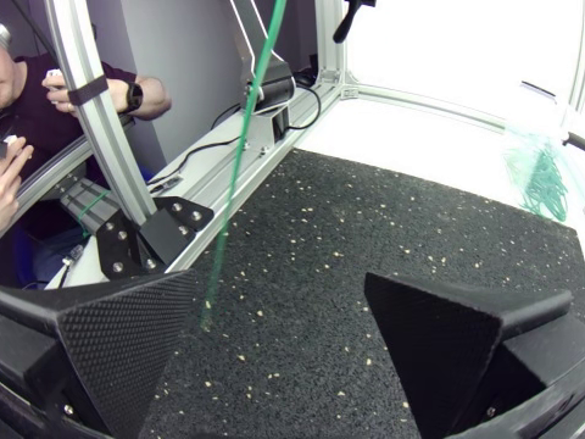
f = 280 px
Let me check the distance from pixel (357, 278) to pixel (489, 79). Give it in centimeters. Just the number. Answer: 67.0
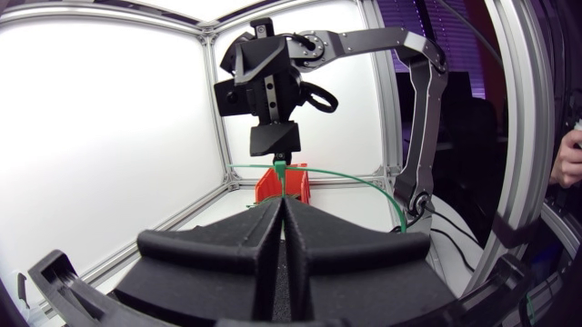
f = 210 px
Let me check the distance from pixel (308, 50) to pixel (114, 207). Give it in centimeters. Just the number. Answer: 65.0
